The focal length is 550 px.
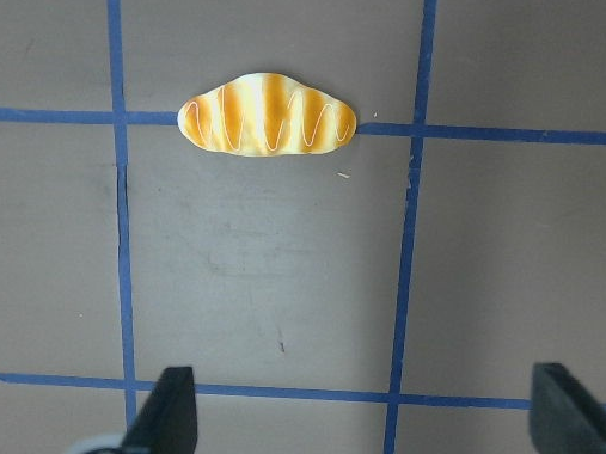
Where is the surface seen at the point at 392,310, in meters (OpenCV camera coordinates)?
(0.075, 0.070, 0.463)

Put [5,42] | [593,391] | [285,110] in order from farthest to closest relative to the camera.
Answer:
[593,391]
[5,42]
[285,110]

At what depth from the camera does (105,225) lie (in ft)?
1.509

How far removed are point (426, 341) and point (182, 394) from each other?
370 millimetres

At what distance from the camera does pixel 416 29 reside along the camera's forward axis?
1.376ft

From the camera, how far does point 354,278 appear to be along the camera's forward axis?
0.459m

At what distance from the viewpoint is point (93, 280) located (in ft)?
1.539

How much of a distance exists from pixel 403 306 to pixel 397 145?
13.4 cm

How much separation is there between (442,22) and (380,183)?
0.421ft

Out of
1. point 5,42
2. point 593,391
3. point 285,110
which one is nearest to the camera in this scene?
point 285,110

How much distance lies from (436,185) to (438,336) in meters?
0.128

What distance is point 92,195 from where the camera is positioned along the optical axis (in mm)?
456

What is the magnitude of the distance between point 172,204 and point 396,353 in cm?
22.5

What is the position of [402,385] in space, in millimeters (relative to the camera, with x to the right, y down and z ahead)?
(86, 138, 475)

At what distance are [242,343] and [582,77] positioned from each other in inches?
13.61

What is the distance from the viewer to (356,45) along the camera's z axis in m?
0.424

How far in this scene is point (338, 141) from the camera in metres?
0.419

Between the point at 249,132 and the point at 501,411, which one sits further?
the point at 501,411

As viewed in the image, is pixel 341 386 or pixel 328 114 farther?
pixel 341 386

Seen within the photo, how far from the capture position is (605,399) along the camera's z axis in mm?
470

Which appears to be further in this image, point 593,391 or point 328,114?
point 593,391

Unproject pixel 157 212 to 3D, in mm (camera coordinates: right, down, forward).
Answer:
(-119, -12, 456)

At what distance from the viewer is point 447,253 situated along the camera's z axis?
1.482ft
